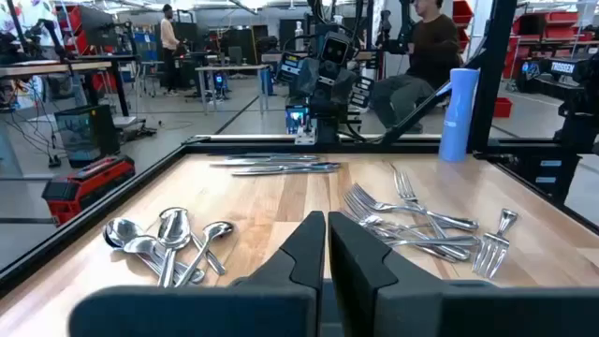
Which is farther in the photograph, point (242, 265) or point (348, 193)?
point (348, 193)

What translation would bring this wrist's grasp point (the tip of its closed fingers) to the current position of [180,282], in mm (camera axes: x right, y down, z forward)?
(-144, 103, 223)

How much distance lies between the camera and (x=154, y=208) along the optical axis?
49.8 centimetres

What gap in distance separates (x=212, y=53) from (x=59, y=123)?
6.860 feet

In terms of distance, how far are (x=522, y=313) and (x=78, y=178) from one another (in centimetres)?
209.7

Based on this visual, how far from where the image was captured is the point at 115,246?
15.41 inches

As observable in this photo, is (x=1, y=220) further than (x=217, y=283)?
Yes

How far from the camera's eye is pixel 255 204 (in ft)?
1.65

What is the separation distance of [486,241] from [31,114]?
424.0cm

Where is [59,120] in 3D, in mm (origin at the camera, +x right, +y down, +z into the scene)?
(-2314, -487, 2860)

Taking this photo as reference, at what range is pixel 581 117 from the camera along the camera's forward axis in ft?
2.27

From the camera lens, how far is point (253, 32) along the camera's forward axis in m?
3.90

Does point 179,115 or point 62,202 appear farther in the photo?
point 179,115

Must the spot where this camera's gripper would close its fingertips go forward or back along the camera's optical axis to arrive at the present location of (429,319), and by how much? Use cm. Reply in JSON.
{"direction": "back", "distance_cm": 7.0}

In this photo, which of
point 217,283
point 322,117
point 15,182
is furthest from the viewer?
point 15,182

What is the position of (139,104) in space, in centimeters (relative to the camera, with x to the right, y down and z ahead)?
(-244.7, -101.1, 454.9)

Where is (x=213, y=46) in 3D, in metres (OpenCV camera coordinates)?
(-1.256, -1.782, 4.303)

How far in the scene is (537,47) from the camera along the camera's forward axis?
13.084 feet

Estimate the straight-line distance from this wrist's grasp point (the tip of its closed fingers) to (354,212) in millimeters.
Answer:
366

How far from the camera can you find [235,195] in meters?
0.54

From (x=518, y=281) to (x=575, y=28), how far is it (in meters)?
5.24

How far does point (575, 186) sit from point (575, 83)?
0.838 feet

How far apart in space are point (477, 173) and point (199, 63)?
4.50m

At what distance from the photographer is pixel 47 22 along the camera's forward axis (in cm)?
287.2

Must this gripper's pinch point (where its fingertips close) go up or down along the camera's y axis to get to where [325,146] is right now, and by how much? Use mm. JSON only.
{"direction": "up", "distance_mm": 79}

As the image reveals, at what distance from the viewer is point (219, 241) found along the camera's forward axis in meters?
0.41

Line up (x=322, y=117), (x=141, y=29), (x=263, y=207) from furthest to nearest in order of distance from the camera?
(x=141, y=29) → (x=322, y=117) → (x=263, y=207)
